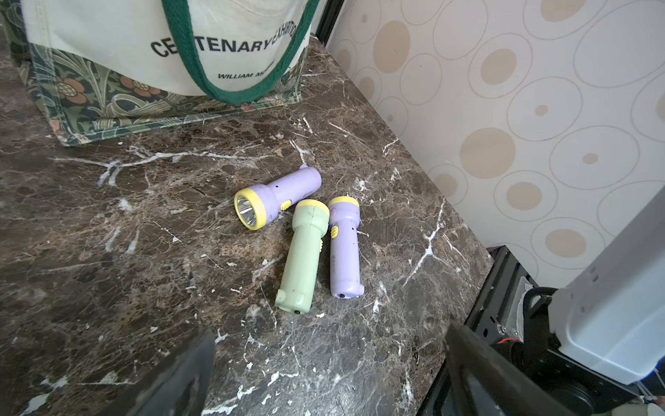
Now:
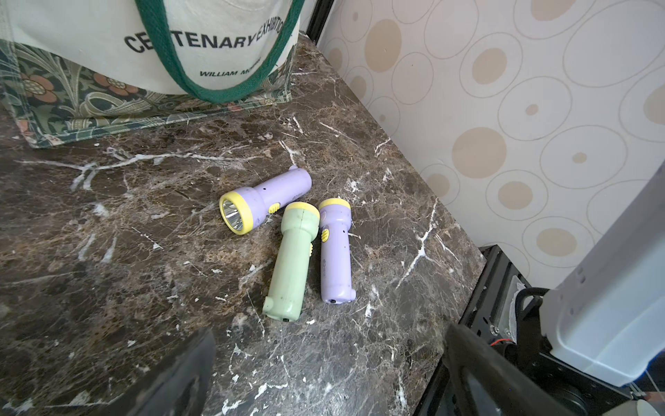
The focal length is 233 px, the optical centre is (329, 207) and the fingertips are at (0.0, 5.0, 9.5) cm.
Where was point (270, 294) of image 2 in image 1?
[282, 287]
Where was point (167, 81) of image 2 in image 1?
[188, 83]
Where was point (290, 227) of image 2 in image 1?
[301, 223]
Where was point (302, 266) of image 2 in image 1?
[313, 261]
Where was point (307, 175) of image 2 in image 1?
[317, 174]
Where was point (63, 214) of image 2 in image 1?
[91, 208]
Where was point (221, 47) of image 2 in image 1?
[239, 51]
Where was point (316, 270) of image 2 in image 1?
[326, 265]
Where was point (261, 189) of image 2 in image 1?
[273, 186]
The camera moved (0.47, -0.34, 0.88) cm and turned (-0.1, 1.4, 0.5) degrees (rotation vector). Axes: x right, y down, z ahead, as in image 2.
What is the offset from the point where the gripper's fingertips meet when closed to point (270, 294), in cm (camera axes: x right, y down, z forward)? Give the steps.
Match in image 1: (282, 287)
Lens distortion: small
Corrected for the turn = (282, 287) rotated by (0.1, -1.4, -0.5) degrees = (277, 287)
Shift in x = 277 - 270 = 7 px, too small to triangulate
Depth by eye ~ 23.0 cm
Right of the camera ~ -5.8 cm
Down from the camera ~ 8.0 cm
Offset = (right, down, depth) - fingertips = (-5.8, 8.0, 23.0) - (0.0, 5.0, 9.5) = (-5.8, 3.0, 13.5) cm
Between the fingers? no
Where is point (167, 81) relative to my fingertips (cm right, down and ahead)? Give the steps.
Match in image 1: (188, 83)
Lens distortion: small
Corrected for the turn = (188, 83) rotated by (0.1, -1.4, -0.5) degrees = (179, 82)
Shift in x = 179 - 167 = 12 px
Pixels from centre = 179 - 329 = -150 px
Depth = (focal length * move right - pixels from centre * move ahead) / shift = (233 * 0.47 - (-150) * 0.88) / 12 = (109.51 - (-132)) / 12 = 241.51 / 12 = 20.1 cm
Right of the camera ~ -14.0 cm
Down from the camera ~ -10.2 cm
Offset = (right, down, depth) - fingertips = (-14.0, -10.2, 20.1) - (0.0, 5.0, 9.5) = (-14.0, -15.2, 10.6) cm
Between the fingers? no
